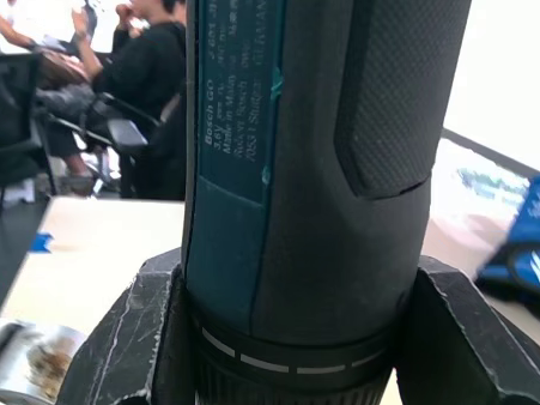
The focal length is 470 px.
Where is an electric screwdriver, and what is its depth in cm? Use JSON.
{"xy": [326, 25], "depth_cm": 5.2}
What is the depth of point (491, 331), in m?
0.065
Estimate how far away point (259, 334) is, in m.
0.068
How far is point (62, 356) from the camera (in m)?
0.246
